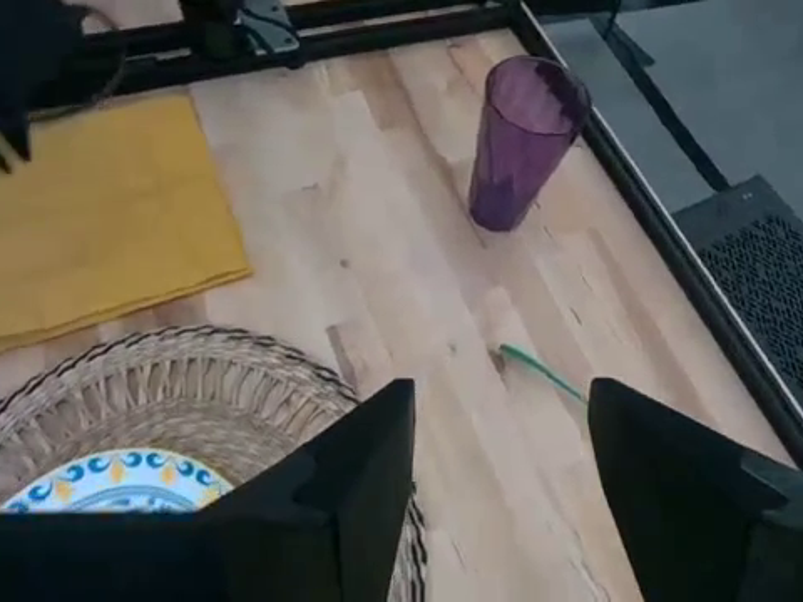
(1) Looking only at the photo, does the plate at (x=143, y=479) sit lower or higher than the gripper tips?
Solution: lower
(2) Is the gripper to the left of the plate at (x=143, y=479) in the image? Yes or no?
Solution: no
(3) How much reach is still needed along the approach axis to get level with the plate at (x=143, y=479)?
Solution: 23 centimeters
